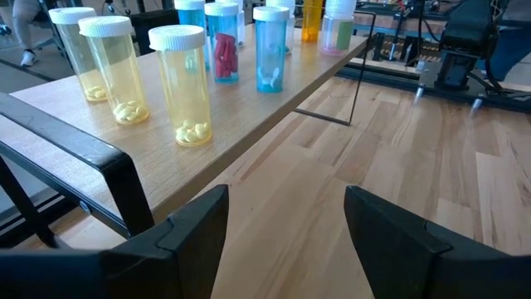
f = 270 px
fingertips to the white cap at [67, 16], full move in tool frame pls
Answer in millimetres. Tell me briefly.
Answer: You'd move 138 millimetres left, 79 millimetres up and 92 millimetres forward.
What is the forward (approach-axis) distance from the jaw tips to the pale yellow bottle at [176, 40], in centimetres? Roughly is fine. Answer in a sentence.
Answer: In the pointing direction, the distance still to close between the jaws and the pale yellow bottle at [176, 40] is 3 centimetres.
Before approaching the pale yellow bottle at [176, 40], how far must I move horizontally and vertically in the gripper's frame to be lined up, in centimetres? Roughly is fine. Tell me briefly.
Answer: Shift 5 centimetres left and 6 centimetres up.
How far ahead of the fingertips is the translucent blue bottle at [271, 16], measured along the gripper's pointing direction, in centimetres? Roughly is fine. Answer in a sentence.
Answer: The remaining forward travel before the fingers are even with the translucent blue bottle at [271, 16] is 12 centimetres.
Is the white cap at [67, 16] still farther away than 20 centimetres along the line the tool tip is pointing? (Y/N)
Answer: N
